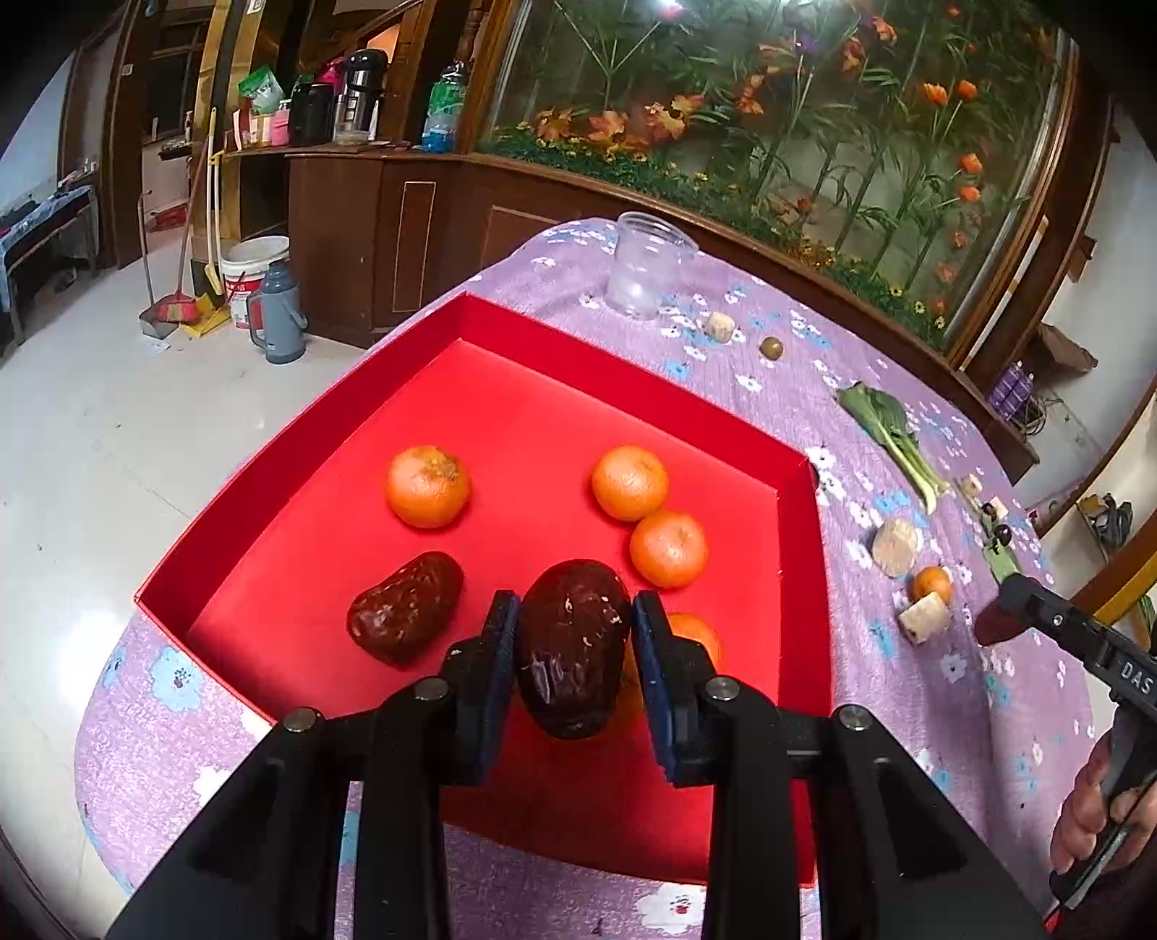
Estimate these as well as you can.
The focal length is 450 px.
(1) Of the dark jujube and the mandarins, which is a longer way from the camera?
Solution: mandarins
(2) How wide is the mandarins, so I know how far to open the claw in m?
Solution: 0.033
